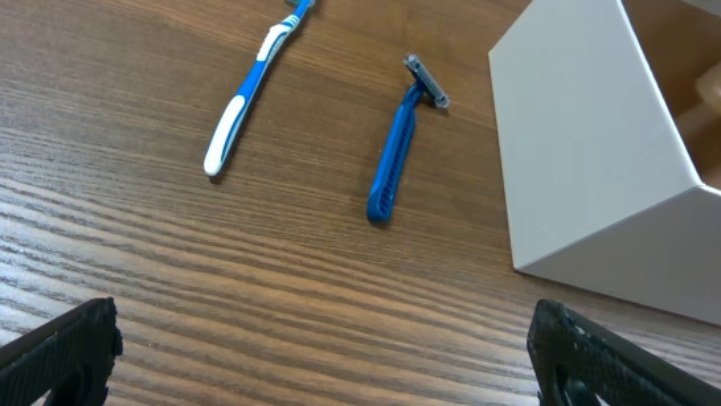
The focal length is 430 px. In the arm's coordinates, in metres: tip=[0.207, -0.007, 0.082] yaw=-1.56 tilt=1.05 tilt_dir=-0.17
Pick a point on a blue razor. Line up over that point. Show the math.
Blue razor: pixel (385, 185)
Spot straight below the gripper: (250, 374)
Offset right in the picture ≈ 0.062 m
Offset up in the picture ≈ 0.093 m
Picture right, in the arm's axes = (cos(yaw), sin(yaw)) = (cos(-1.56), sin(-1.56)) = (0.011, -1.000)
Picture up, in the arm's axes = (-sin(yaw), cos(yaw)) = (1.000, 0.011)
Move = offset right × picture right + offset up × picture up = 0.062 × (0.011, -1.000) + 0.093 × (1.000, 0.011) = (0.094, -0.061) m
Goal = tip + move = (0.207, -0.007) + (0.094, -0.061) = (0.301, -0.068) m
Length of the move = √(0.094² + (-0.061)²) = 0.112 m
Lined up before the move (within 0.02 m)? 0.112 ≥ 0.02, so no
